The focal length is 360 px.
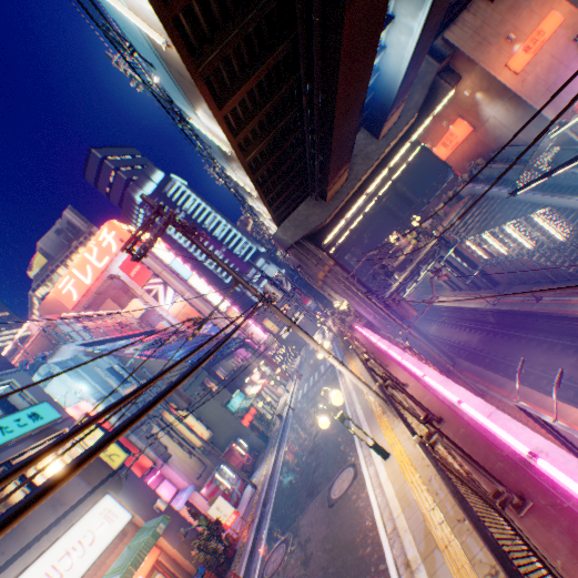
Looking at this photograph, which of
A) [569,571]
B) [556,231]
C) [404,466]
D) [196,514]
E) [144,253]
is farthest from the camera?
[556,231]

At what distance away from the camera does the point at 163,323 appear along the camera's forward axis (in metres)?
46.0

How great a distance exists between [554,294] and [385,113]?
14187mm

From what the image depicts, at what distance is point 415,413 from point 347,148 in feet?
49.8

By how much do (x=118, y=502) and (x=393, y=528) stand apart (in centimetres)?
1087

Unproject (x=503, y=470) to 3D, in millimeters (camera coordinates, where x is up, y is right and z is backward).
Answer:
(-2212, 2598, -4200)

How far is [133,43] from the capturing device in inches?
358

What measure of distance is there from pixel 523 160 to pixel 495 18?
9524mm

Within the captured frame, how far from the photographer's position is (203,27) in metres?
7.69

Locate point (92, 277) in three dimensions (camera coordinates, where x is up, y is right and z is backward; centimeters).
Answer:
(143, -2708, -4947)

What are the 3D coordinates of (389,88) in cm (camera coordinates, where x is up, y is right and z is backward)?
(1043, 527, -1876)

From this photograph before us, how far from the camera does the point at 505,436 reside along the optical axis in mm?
4908

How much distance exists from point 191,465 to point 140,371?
29.7 feet

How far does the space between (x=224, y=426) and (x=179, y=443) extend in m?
5.06

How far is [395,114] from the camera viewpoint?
899 inches

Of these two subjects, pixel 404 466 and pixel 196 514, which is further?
pixel 196 514

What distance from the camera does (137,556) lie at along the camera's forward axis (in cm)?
1091

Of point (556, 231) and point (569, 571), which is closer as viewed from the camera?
point (569, 571)

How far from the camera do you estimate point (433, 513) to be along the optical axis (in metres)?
6.19

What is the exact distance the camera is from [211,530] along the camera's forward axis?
1417 cm

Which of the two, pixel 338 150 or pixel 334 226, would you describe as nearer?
pixel 338 150

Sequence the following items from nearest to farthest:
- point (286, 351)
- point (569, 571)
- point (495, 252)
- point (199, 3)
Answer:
point (569, 571) < point (199, 3) < point (495, 252) < point (286, 351)

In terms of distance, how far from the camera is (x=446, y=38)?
23789 mm
